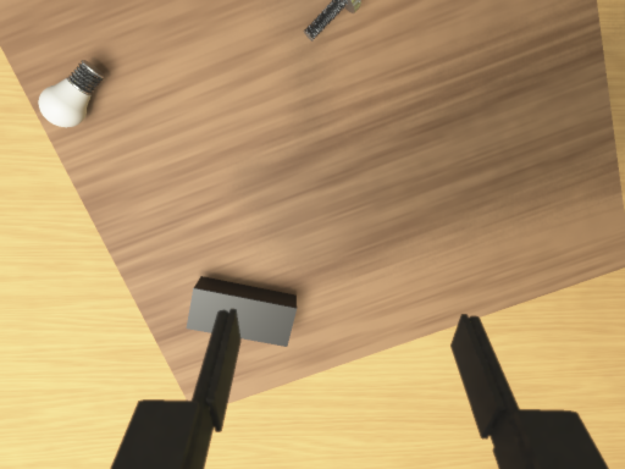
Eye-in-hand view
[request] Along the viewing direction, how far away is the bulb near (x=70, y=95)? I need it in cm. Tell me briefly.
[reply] Approximately 21 cm.
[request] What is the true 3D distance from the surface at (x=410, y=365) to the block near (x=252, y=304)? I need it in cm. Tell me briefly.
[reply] My estimate is 14 cm.
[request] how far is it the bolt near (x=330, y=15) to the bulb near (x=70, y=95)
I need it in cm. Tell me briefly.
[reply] I'd say 15 cm.
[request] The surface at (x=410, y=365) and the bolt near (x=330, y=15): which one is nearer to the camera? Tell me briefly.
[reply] Closer: the bolt near (x=330, y=15)
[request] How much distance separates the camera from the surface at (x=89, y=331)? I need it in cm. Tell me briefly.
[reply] 27 cm from the camera.
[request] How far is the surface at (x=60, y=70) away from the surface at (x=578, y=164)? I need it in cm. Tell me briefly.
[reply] Roughly 34 cm.
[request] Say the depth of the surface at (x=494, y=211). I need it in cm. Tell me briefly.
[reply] Depth: 26 cm.
